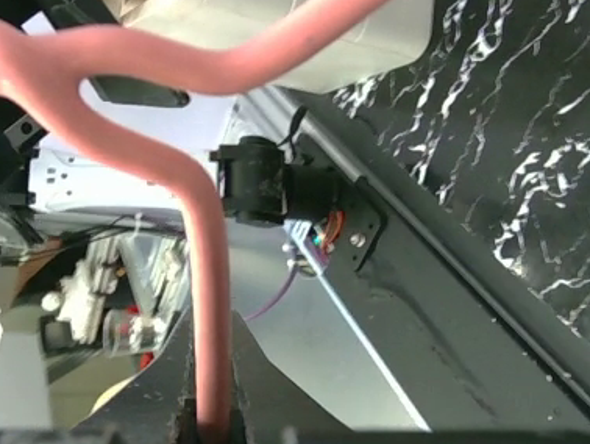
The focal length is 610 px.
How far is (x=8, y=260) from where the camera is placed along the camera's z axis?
3.028ft

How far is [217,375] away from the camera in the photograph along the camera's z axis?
0.092 metres

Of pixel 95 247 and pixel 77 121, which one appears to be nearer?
pixel 77 121

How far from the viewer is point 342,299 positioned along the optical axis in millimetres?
674

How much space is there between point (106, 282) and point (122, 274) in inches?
1.80

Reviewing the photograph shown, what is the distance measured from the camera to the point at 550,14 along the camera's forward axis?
0.495m

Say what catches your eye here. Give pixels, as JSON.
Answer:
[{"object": "hanger", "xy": [209, 302]}]

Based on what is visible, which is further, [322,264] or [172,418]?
[322,264]

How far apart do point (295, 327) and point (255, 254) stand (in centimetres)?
14.5

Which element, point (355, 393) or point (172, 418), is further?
point (355, 393)

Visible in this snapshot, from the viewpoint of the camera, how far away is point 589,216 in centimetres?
45.3

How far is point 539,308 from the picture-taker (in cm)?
48.0

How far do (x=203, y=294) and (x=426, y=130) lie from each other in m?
0.533

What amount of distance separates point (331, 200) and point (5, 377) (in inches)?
85.10

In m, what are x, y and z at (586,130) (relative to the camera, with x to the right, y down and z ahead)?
(0.206, -0.065, 0.462)

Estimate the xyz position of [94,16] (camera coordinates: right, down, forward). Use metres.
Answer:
(-0.087, -0.089, 0.258)

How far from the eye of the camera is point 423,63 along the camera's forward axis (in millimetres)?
607

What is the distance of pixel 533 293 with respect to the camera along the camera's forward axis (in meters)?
0.487
